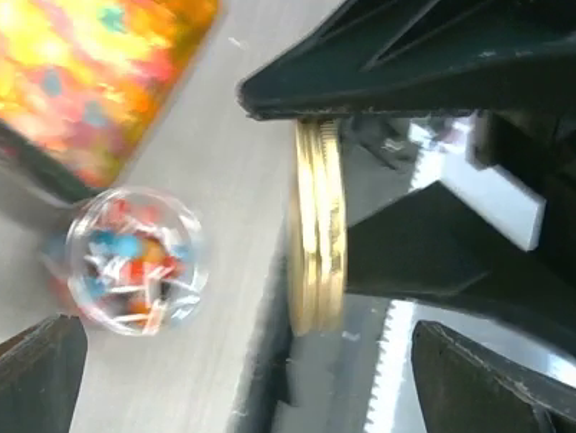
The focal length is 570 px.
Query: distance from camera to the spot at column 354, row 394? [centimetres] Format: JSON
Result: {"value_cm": 48.3}
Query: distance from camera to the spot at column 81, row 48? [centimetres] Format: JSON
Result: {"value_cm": 34.7}
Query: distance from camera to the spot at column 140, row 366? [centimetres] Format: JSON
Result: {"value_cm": 35.5}
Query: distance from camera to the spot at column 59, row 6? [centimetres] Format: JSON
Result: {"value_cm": 34.4}
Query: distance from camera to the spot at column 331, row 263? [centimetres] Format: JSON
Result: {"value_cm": 16.0}
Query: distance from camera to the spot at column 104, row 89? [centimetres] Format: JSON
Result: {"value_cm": 35.3}
